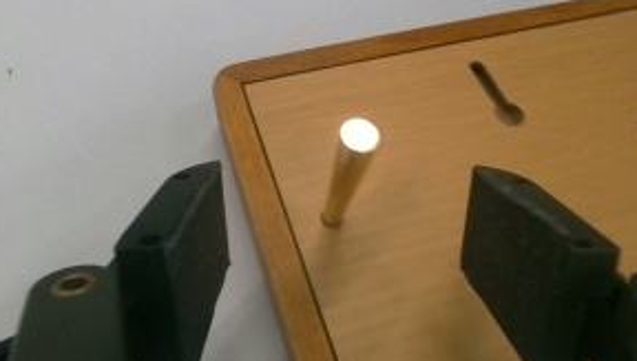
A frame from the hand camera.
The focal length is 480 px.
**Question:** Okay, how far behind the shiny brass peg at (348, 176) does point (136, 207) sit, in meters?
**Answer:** 0.046 meters

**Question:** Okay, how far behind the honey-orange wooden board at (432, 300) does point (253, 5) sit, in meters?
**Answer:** 0.085 meters

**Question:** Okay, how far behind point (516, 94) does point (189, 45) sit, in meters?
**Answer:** 0.032 meters

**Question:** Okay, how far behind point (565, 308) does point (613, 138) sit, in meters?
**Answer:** 0.075 meters

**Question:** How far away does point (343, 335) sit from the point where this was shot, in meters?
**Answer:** 0.113 meters

